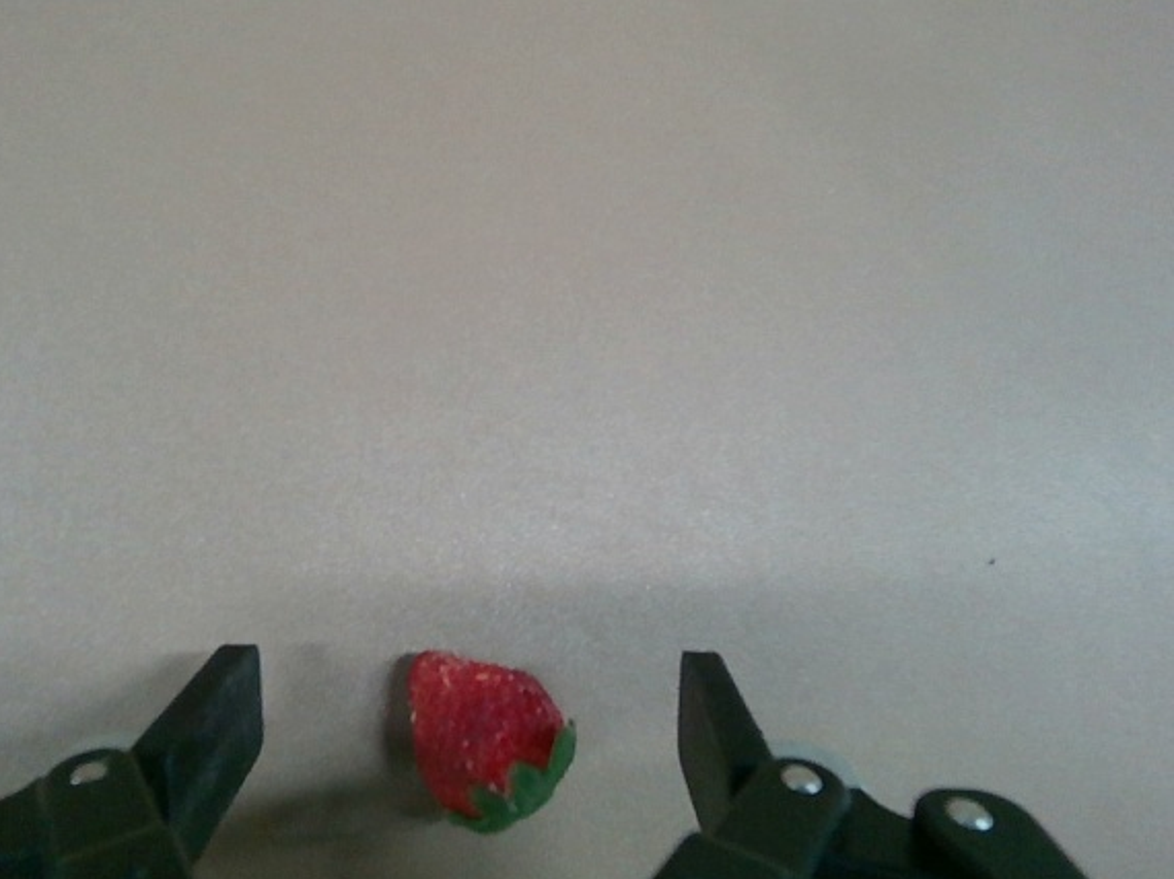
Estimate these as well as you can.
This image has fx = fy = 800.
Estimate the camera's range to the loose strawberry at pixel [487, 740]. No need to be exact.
15 cm

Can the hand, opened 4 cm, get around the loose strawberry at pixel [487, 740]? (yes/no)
Yes

